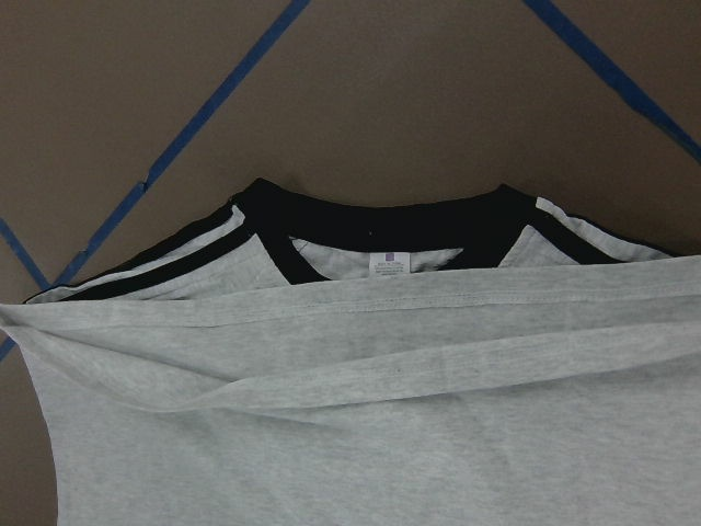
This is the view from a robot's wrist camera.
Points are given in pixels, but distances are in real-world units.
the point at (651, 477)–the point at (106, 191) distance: 40.0 centimeters
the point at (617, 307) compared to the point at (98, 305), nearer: the point at (617, 307)
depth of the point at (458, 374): 30.6 centimeters
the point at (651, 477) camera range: 27.5 centimeters
